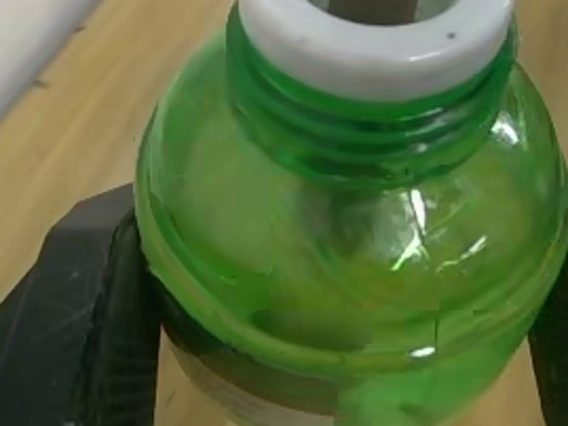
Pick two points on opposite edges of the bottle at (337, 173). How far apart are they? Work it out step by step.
True size: about 3.8 cm
Opposite edges: (141, 226), (549, 118)
Size in the image = sqrt((549 - 141)^2 + (226 - 118)^2) = 422 px
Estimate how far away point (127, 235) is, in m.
0.078
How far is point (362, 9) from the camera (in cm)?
6.4
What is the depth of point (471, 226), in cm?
6.9
